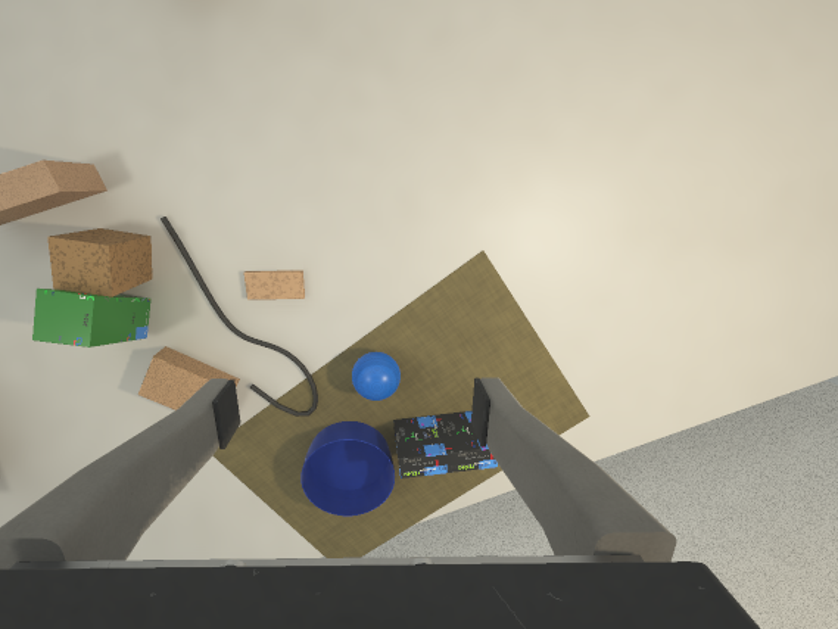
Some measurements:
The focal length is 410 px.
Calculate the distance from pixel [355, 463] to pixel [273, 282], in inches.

10.3

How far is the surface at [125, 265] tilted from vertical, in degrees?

0

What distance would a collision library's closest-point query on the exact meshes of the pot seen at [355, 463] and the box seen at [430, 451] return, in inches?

0.4

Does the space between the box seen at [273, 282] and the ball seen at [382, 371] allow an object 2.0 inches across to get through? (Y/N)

Y

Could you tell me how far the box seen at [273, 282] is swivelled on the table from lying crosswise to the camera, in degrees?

1

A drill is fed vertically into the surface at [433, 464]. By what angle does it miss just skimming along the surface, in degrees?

90

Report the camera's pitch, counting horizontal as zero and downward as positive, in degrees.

72

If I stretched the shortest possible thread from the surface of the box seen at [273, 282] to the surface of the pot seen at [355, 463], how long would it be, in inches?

6.5

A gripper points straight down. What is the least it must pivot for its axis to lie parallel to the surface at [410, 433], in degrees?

0

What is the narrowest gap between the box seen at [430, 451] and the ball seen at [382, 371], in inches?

2.0

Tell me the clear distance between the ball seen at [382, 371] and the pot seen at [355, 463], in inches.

1.9

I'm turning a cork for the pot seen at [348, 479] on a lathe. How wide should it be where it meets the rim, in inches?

4.4

